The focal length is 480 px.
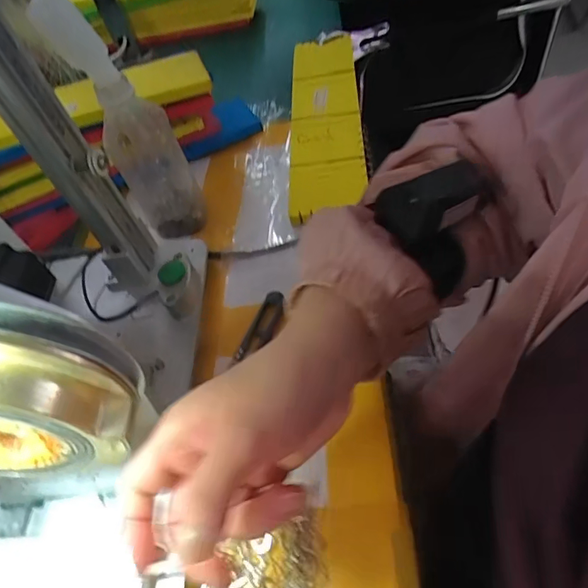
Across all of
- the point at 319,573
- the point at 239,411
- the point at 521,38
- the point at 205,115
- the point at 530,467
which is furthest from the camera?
the point at 521,38

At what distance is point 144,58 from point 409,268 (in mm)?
728

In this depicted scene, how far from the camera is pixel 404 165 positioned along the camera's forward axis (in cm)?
30.3

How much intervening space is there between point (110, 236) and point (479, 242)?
28.8 cm

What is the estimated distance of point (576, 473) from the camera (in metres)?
0.207

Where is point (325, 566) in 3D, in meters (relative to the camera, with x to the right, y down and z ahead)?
(0.019, 0.165, 0.291)

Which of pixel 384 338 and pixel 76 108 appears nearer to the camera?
pixel 384 338

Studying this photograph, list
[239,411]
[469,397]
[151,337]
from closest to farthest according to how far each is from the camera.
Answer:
[239,411] → [469,397] → [151,337]

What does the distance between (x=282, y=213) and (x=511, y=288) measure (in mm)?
256

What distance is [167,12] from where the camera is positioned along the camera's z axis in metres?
0.795

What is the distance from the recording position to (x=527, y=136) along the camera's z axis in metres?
0.261

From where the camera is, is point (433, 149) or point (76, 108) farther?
point (76, 108)

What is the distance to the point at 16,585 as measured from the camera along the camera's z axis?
291 millimetres

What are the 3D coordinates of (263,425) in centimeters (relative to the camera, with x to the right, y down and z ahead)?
(-1.3, 5.4, 19.6)

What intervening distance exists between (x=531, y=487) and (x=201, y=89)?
451mm

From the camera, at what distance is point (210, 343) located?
1.297 feet

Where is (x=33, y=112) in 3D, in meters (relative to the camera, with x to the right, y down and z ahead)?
(-0.176, -0.123, 0.322)

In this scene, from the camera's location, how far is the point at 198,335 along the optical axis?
395 mm

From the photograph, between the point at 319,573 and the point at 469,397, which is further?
the point at 469,397

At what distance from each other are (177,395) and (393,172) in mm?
233

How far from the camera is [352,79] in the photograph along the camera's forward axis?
55.0 cm

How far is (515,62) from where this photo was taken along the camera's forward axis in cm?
119.7

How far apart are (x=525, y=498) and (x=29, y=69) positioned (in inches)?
15.77
